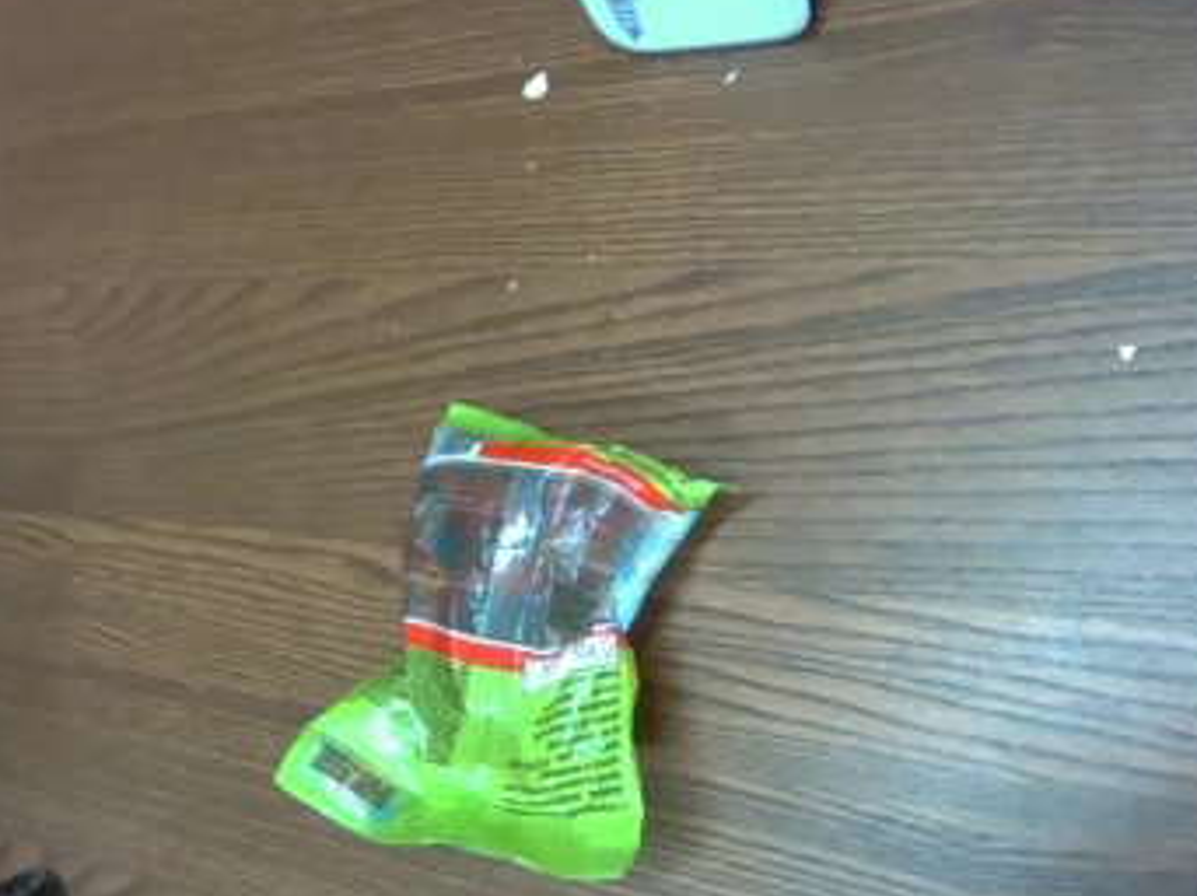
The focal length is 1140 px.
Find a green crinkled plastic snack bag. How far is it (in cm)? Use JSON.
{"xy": [467, 754], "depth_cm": 40.3}
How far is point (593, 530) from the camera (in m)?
0.407
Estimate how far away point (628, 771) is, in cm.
38.2
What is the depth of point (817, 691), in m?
0.399
